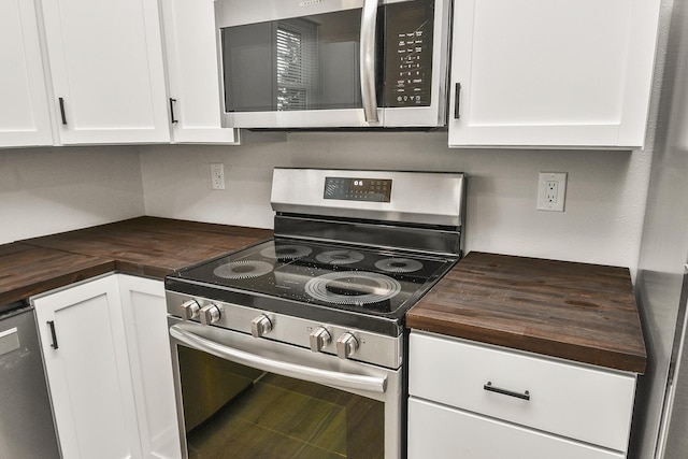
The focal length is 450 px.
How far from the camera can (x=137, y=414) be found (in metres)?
1.65

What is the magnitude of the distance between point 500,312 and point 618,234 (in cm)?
57

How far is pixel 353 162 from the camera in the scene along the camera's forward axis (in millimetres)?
1697

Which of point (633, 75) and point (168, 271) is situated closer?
point (633, 75)

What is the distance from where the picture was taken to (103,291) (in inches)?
59.9

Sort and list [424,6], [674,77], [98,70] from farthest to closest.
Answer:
[98,70] > [424,6] > [674,77]

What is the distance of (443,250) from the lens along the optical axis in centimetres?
149

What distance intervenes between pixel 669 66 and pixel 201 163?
1722mm

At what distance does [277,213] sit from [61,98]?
0.87m

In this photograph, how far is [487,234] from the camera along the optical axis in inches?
59.9

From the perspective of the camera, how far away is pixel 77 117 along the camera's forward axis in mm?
1658

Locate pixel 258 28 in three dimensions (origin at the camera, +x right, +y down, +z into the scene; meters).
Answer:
(-0.26, -0.62, 1.39)

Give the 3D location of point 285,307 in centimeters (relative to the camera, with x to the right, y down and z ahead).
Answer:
(-15, 20, 117)

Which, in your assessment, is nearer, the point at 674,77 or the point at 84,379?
the point at 674,77

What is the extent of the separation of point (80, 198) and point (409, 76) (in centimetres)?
160

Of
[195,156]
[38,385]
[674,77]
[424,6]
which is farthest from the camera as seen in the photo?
[195,156]

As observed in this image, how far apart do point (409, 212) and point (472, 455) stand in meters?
0.75

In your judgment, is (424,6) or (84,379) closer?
(424,6)

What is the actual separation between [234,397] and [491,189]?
1.03 meters

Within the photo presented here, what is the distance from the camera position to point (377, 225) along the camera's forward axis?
5.23ft

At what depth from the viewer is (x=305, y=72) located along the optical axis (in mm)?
1352

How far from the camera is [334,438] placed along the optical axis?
1178 mm

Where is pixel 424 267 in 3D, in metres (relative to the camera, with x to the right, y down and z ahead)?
(0.25, 0.12, 1.43)
